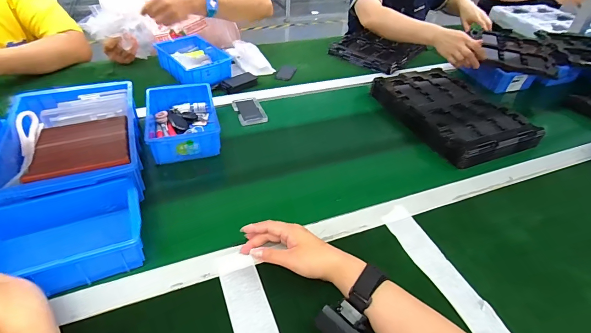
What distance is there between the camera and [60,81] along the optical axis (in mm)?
860

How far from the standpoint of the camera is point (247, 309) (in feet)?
1.416

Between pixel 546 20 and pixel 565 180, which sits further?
pixel 546 20

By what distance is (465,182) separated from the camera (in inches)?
24.90

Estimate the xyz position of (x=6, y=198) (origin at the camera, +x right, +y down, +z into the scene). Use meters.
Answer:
(-0.400, 0.044, 0.462)

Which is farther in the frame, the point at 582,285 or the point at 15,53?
the point at 15,53

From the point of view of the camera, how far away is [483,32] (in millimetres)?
1167

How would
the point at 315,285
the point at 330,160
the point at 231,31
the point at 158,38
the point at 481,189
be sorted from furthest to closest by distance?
the point at 231,31, the point at 158,38, the point at 330,160, the point at 481,189, the point at 315,285

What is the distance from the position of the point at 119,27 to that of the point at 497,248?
98.8cm

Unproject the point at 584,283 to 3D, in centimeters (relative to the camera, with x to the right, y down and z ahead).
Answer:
(43.5, 17.5, 50.3)

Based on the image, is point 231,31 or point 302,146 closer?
point 302,146

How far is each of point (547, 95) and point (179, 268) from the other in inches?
45.11

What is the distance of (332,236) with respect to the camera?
0.520 m

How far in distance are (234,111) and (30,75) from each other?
21.30 inches

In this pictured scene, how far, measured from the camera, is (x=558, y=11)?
1583 mm

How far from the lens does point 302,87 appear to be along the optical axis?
0.900 meters

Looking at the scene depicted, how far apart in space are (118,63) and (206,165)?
496 mm

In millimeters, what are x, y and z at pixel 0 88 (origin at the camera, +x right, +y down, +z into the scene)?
(-695, -184, 788)

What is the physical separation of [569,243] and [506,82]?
1.944 ft

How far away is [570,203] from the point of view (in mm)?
625

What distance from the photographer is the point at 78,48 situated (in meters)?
0.944

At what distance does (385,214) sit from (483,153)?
289 millimetres

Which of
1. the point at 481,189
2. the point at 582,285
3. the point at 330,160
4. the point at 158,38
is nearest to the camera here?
the point at 582,285
